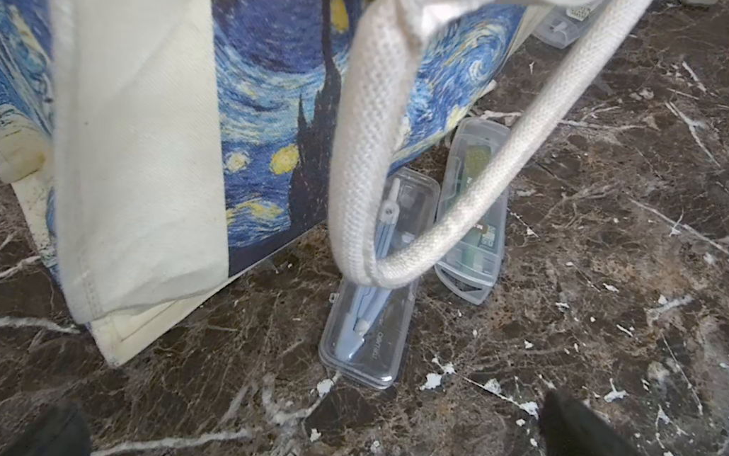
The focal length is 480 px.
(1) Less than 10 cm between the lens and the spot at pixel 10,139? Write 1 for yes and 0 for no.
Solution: 0
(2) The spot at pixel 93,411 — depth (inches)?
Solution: The camera is 9.7 in from the spot at pixel 93,411.
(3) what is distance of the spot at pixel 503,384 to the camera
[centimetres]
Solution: Depth: 30.5 cm.
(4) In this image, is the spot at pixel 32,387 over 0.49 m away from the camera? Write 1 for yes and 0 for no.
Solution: 0
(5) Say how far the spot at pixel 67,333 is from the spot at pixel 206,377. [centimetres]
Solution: approx 8.1 cm
